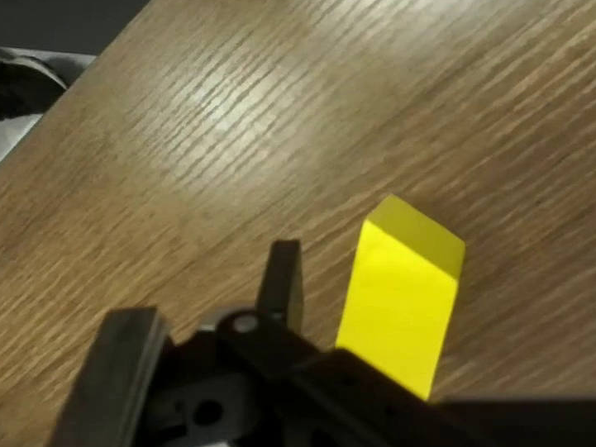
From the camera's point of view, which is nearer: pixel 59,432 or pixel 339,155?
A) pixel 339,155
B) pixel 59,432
B

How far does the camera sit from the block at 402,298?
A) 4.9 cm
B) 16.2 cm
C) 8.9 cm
B

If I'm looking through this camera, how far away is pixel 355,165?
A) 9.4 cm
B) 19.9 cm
B

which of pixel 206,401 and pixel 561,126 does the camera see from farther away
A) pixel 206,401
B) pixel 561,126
B

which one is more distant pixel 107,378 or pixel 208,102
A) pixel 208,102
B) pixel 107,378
A

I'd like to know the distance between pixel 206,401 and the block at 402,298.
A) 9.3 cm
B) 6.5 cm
B

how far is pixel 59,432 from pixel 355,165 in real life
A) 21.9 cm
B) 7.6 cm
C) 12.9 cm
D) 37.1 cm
C

